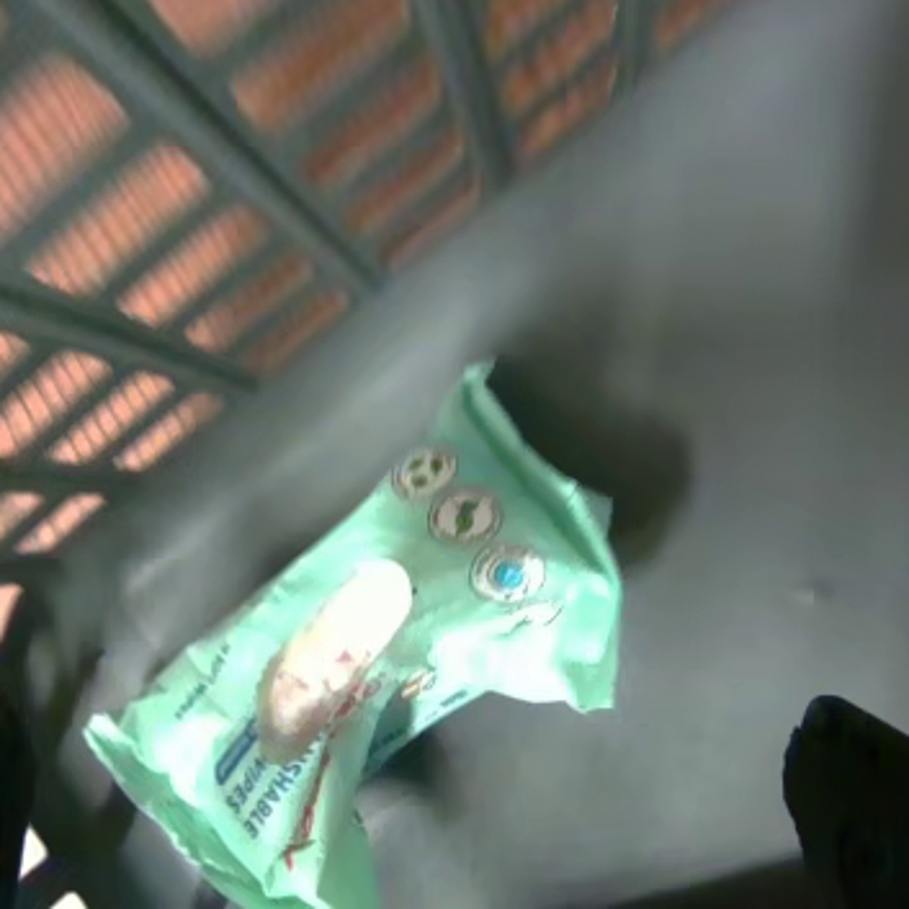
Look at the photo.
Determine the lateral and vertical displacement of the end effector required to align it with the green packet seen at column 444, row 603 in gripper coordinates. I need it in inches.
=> right by 0.3 inches; down by 1.2 inches
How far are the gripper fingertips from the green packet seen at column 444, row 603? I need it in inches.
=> about 2.8 inches
